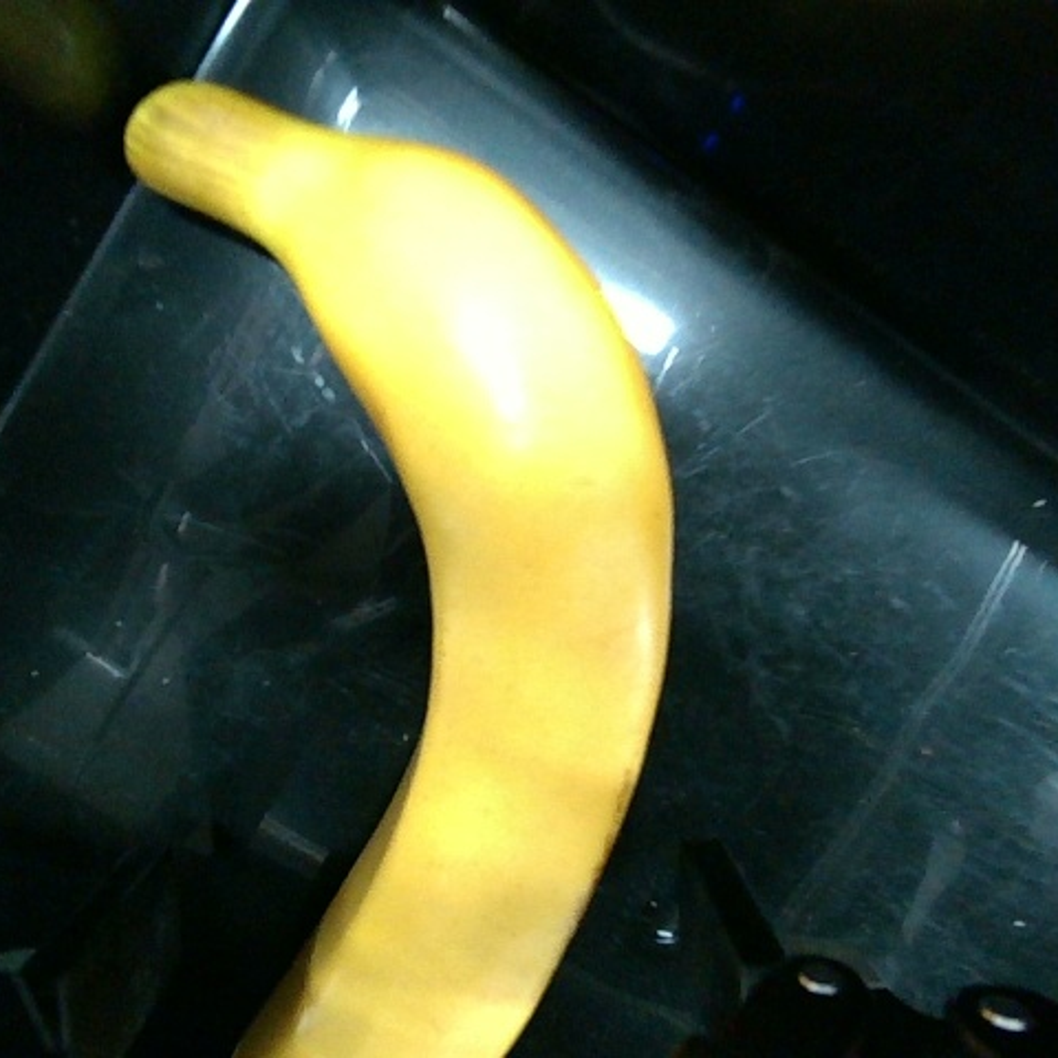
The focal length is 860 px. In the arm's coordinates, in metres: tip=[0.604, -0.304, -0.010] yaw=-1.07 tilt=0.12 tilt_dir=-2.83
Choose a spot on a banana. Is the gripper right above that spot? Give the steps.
Banana: pixel (512, 616)
Spot straight below the gripper: (433, 861)
Error right in the image ~ 0.015 m
Error up in the image ~ 0.061 m
Image right, in the arm's axes = (cos(yaw), sin(yaw)) = (cos(-1.07), sin(-1.07)) = (0.480, -0.877)
Image up, in the arm's axes = (-sin(yaw), cos(yaw)) = (0.877, 0.480)
Move = error right * image right + error up * image up = 0.015 * (0.480, -0.877) + 0.061 * (0.877, 0.480) = (0.061, 0.016) m
New position = tip + move = (0.604, -0.304) + (0.061, 0.016) = (0.665, -0.288) m
Length of the move = sqrt(0.061**2 + 0.016**2) = 0.063 m
Lined up (within 0.02 m)? 0.063 >= 0.02, so no
